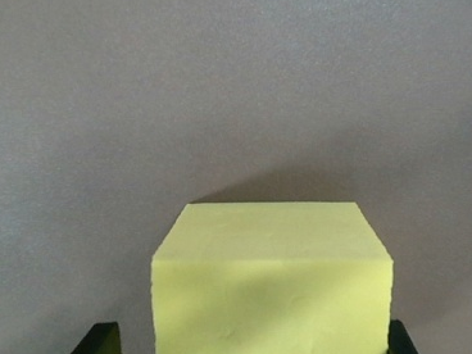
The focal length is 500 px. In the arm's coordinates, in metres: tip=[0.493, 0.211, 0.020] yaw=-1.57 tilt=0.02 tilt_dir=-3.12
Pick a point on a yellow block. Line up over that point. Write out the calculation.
Yellow block: pixel (271, 340)
Where the gripper would land: (248, 335)
Gap right in the picture ≈ 0.008 m
Gap up in the picture ≈ 0.016 m
Picture right, in the arm's axes = (cos(yaw), sin(yaw)) = (cos(-1.57), sin(-1.57)) = (0.001, -1.000)
Picture up, in the arm's axes = (-sin(yaw), cos(yaw)) = (1.000, 0.001)
Move = gap right × picture right + gap up × picture up = 0.008 × (0.001, -1.000) + 0.016 × (1.000, 0.001) = (0.016, -0.008) m
New position = tip + move = (0.493, 0.211) + (0.016, -0.008) = (0.509, 0.203) m
Length of the move = √(0.016² + (-0.008)²) = 0.018 m
Lined up before the move (within 0.02 m)? 0.018 < 0.02, so yes
